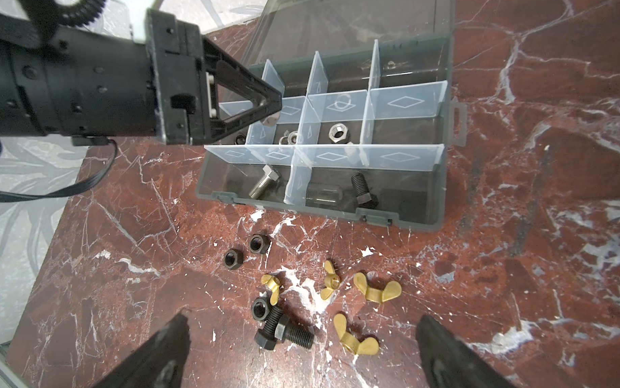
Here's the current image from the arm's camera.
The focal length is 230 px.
Depth-wise, the silver screw at column 263, row 181 exceeds the black screw at column 363, row 189 by 2.1 inches.
Comparing the spot at column 401, row 273 with the spot at column 149, row 288, the object at greater depth is the spot at column 149, row 288.
The depth of the spot at column 38, row 147 is 20.9 inches.
From the viewpoint of this photo, the spot at column 173, row 155 is 16.9 inches away.
The spot at column 173, row 155 and the black screw at column 363, row 189 sit about 14.5 inches from each other.
Measured from the camera, the spot at column 366, row 75 is 12.4 inches away.
Along the camera's viewing axis, the spot at column 251, row 297 is 11.6 inches out.
In camera coordinates, the spot at column 506, row 91 has a depth of 10.1 inches.
